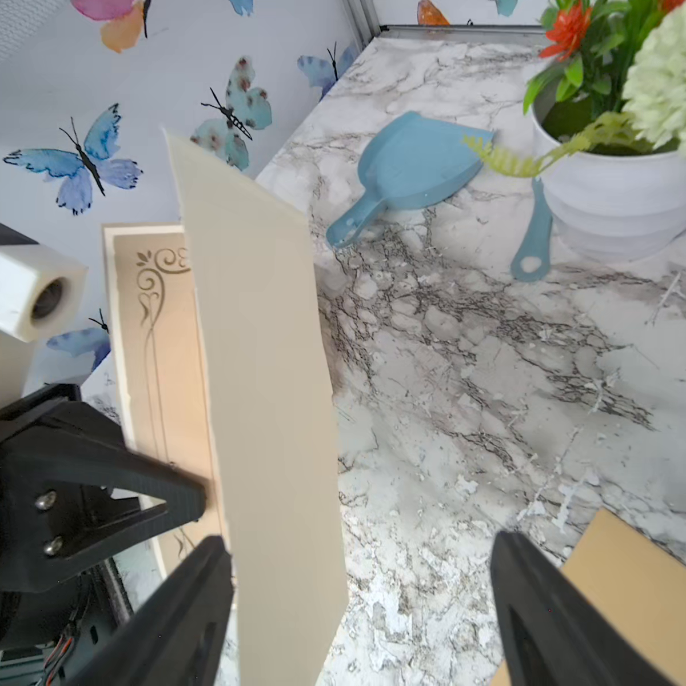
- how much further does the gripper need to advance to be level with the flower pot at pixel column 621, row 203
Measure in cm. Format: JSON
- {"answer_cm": 18.8}
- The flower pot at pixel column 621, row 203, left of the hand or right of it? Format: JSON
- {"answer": "right"}
